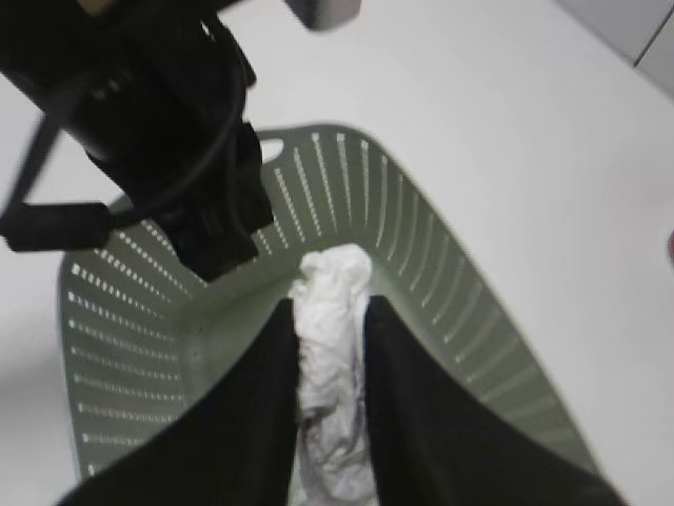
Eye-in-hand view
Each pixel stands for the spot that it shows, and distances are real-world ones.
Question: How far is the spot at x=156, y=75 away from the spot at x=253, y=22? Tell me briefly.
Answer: Roughly 34.3cm in a straight line.

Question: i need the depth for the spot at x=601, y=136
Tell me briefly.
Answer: 37.4cm.

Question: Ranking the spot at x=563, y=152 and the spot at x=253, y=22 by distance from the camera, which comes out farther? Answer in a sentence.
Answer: The spot at x=253, y=22 is farther.

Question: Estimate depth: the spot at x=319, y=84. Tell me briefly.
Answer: 42.1cm from the camera.

